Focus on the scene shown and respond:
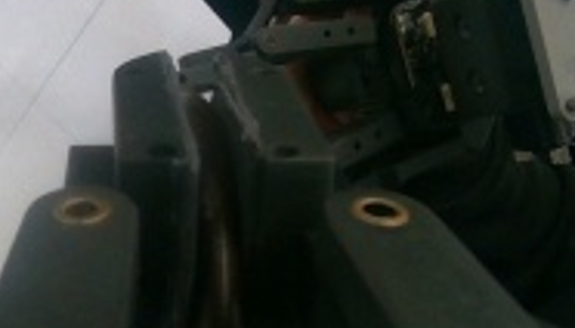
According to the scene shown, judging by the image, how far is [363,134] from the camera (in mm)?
251

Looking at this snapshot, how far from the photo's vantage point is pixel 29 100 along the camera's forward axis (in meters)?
0.32

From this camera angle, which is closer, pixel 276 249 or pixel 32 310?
pixel 32 310

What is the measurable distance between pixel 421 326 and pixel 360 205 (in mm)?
22

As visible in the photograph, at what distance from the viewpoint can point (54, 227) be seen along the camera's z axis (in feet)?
0.25

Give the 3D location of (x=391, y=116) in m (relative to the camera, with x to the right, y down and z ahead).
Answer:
(0.036, -0.017, 0.258)

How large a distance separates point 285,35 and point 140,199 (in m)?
0.16

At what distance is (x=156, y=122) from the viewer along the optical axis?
0.314 ft

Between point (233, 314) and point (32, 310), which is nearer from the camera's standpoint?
point (32, 310)

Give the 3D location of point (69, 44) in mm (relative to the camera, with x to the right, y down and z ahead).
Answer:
(-125, -69, 371)

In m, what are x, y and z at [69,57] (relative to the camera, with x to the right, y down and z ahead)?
(-0.123, -0.061, 0.365)

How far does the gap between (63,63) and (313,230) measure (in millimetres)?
307

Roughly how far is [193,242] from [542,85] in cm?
16.9

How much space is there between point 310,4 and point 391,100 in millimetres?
48

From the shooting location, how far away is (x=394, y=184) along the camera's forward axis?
25.8 centimetres

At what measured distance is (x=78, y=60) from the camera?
0.37m

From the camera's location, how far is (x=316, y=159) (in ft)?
0.28

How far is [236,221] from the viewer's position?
9.3cm

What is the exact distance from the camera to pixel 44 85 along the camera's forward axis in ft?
1.10
